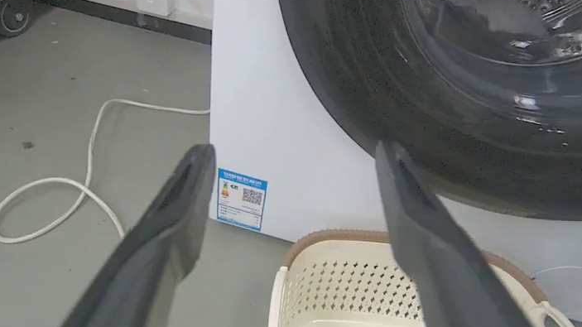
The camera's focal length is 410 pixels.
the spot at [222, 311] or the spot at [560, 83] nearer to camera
the spot at [560, 83]

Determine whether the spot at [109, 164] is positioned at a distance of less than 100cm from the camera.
yes

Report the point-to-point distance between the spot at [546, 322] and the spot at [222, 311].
approximately 38.9cm

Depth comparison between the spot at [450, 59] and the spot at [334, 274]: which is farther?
the spot at [334, 274]

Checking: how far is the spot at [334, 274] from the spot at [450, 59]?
approximately 28.9cm

